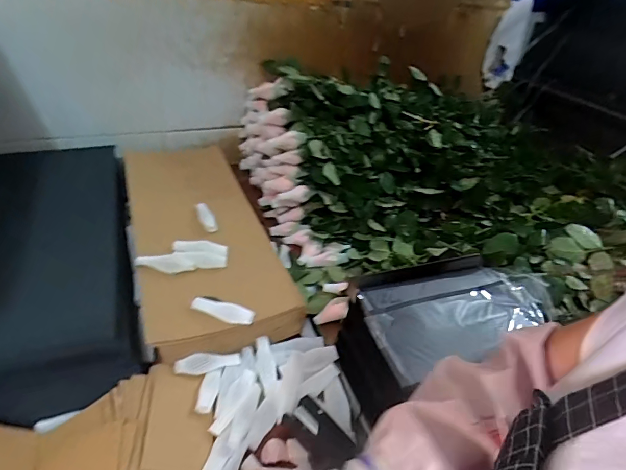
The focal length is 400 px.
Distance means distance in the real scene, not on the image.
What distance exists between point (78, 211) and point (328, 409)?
0.517 metres

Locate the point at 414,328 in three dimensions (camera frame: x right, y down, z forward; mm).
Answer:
(120, 111, 476)

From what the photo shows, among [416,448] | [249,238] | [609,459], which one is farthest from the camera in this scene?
[249,238]

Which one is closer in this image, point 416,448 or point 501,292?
point 416,448

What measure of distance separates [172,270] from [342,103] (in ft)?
1.723

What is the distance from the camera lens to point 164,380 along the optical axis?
20.01 inches

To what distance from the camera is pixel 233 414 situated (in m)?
0.505

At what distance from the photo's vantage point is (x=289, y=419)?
507 mm

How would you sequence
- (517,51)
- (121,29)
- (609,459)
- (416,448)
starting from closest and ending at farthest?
(609,459), (416,448), (121,29), (517,51)

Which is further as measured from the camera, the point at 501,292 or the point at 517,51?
the point at 517,51

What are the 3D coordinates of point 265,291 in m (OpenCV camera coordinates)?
(-0.073, 0.087, 0.618)

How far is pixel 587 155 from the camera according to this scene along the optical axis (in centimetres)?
107.4

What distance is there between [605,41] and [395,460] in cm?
123.1

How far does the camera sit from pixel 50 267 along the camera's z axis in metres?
0.557

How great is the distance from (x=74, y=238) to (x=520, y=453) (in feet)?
2.071

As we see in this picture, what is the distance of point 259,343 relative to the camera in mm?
591

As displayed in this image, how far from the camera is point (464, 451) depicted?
31.1cm

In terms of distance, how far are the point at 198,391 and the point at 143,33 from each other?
0.685m

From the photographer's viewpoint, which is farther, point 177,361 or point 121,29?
point 121,29

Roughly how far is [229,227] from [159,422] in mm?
342

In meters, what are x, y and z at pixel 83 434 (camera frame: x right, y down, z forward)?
(-0.253, 0.219, 0.440)

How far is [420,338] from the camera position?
18.41 inches

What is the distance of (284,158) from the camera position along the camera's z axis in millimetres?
802
